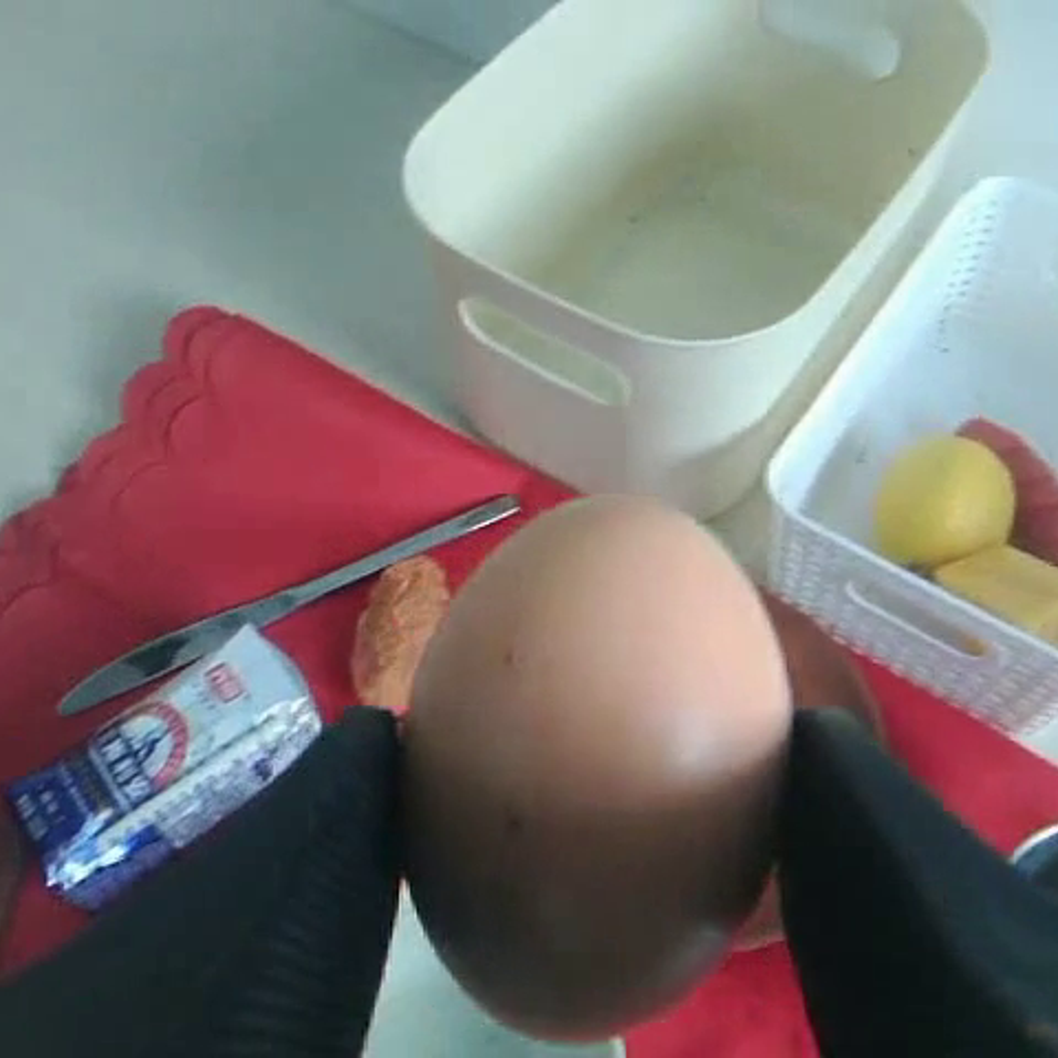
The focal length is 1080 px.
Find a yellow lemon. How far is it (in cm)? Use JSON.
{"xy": [946, 505], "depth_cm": 44.3}
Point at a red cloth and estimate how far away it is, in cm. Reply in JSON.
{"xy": [254, 463], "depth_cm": 51.2}
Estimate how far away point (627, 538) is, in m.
0.109
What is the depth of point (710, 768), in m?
0.099
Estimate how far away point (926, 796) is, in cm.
9.6
